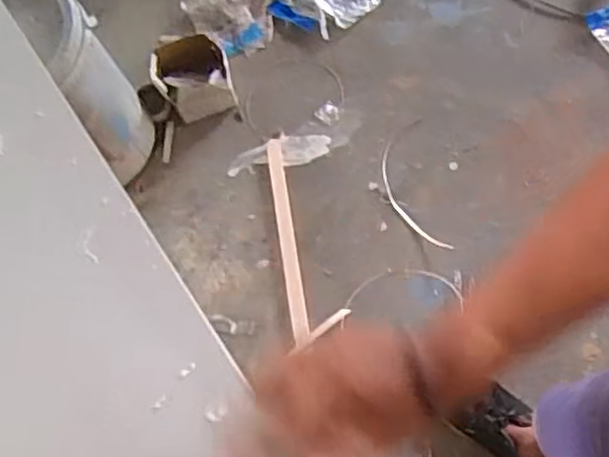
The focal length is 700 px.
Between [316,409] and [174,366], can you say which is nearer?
[316,409]

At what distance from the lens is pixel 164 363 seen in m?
0.495

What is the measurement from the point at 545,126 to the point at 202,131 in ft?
2.457

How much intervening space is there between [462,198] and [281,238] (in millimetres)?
387

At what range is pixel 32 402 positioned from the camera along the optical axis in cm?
50.5

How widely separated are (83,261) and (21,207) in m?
0.073

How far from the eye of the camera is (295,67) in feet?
5.288

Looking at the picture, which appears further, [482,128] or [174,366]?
[482,128]

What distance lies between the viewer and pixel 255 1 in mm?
1662

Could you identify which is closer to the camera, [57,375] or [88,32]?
[57,375]

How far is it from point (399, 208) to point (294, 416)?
3.384 ft

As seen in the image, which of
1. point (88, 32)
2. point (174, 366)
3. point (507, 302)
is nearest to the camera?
point (507, 302)

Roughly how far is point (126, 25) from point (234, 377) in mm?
1364

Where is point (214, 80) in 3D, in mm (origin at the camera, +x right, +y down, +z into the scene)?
(-182, -309, 1484)

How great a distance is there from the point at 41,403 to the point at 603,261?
1.218 ft

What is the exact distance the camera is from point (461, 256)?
1359 millimetres

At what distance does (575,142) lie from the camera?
4.679 ft

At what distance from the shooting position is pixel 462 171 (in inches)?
57.23

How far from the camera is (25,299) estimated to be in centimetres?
53.8

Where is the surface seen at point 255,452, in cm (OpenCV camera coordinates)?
(-2.7, 13.1, 43.5)

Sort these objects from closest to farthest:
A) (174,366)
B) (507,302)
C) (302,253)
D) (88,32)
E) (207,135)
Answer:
(507,302) < (174,366) < (88,32) < (302,253) < (207,135)

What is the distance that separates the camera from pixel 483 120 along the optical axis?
1.484m

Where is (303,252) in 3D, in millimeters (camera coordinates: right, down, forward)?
(1, 46, 1422)
